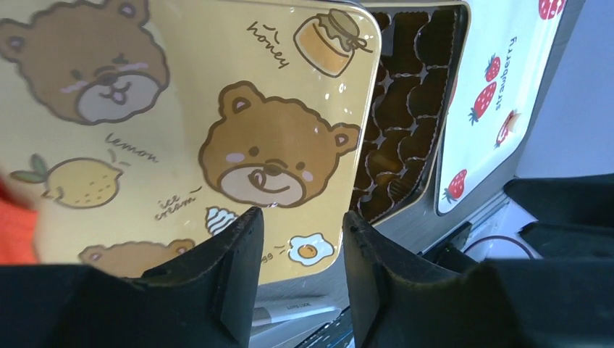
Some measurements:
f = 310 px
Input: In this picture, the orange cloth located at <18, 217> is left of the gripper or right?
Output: left
